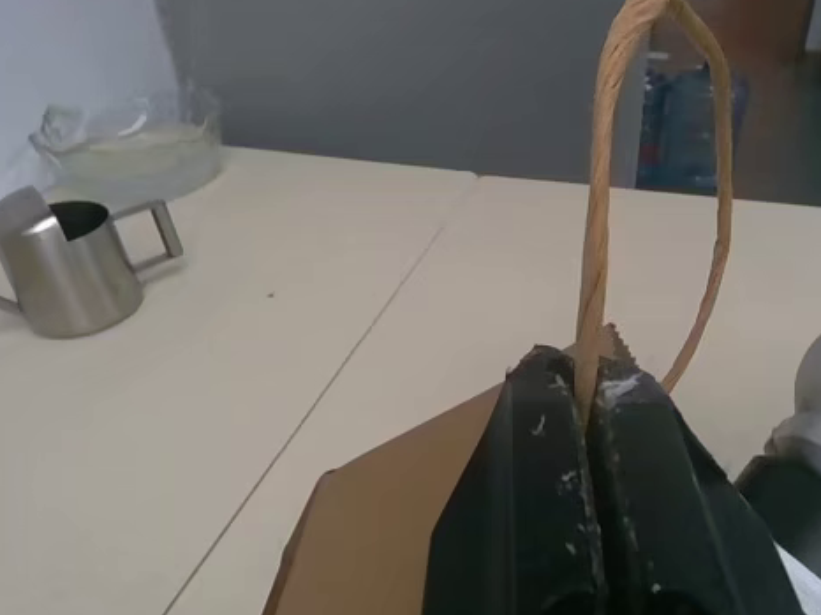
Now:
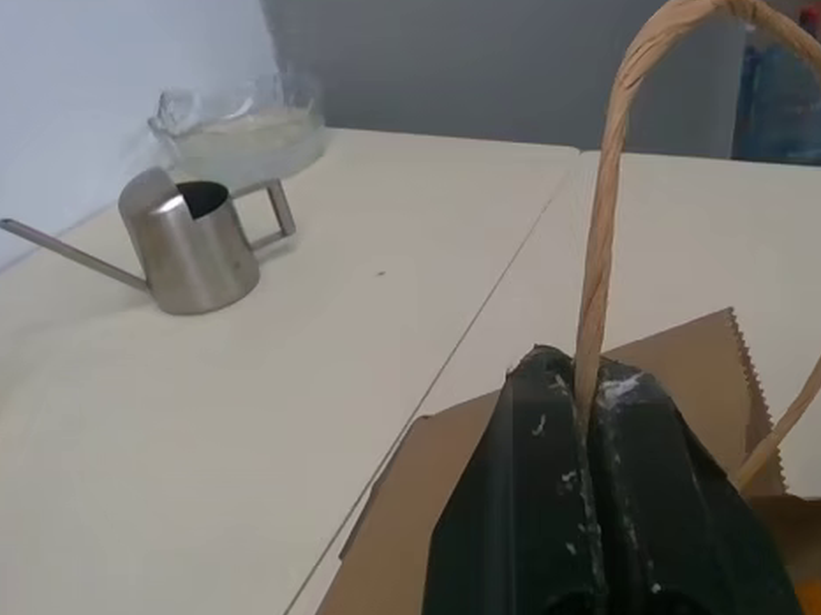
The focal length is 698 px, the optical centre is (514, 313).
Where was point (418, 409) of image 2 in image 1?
[296, 432]
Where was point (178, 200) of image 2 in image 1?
[51, 220]
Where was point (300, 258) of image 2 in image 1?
[187, 280]
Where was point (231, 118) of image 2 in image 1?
[122, 135]
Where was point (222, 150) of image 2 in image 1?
[109, 168]
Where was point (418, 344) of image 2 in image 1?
[301, 367]
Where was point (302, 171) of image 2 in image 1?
[194, 192]
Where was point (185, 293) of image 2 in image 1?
[61, 315]
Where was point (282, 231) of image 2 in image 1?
[168, 253]
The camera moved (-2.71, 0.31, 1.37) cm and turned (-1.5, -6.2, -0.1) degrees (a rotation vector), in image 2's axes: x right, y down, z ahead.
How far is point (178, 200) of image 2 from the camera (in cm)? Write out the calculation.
Same point in image 1: (51, 220)
Lens distortion: too large to triangulate
Depth by eye ≈ 46.9 cm
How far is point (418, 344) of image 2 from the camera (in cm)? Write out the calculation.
Same point in image 1: (301, 367)
Lens distortion: small
Without the rotation = (301, 367) rotated by (1.5, 6.2, 0.1) degrees = (381, 347)
Parallax in x = 381 - 418 = -37 px
Pixels from centre = 381 - 514 = -133 px
Depth = (focal length · move right - pixels from centre · move ahead) / parallax = (698 · (-2.71) - (-133) · 1.37) / (-37) = (-1891.58 - (-182.21)) / (-37) = -1709.37 / (-37) = 46.2 cm
